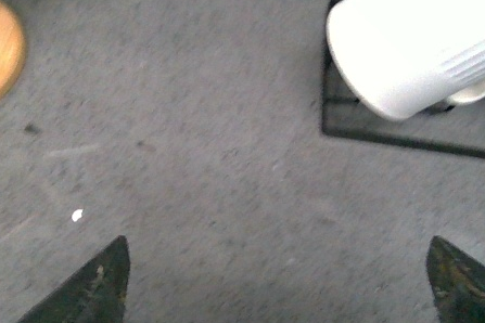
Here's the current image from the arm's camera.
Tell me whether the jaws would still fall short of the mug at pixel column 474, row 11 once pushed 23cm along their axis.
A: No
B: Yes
A
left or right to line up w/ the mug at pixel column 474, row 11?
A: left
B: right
B
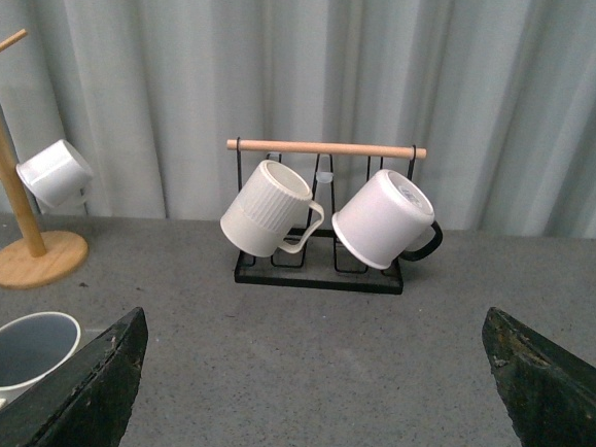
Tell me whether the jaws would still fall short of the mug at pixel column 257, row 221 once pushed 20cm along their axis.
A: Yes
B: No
A
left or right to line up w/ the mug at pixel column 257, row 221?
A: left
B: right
A
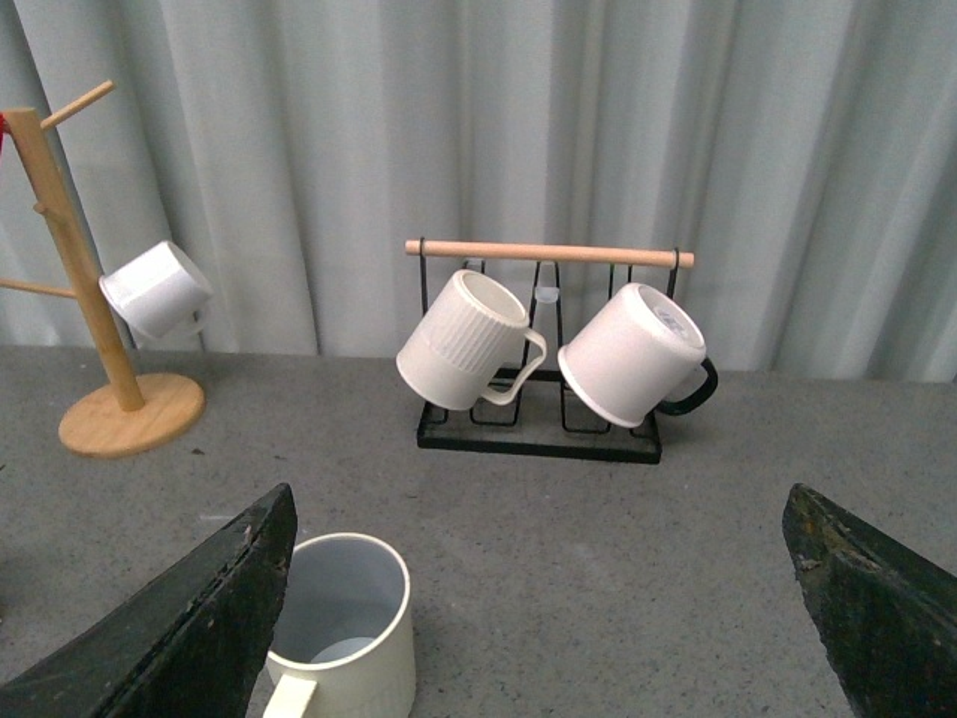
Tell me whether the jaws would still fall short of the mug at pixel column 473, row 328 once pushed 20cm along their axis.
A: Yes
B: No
A
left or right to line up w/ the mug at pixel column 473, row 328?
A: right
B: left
B
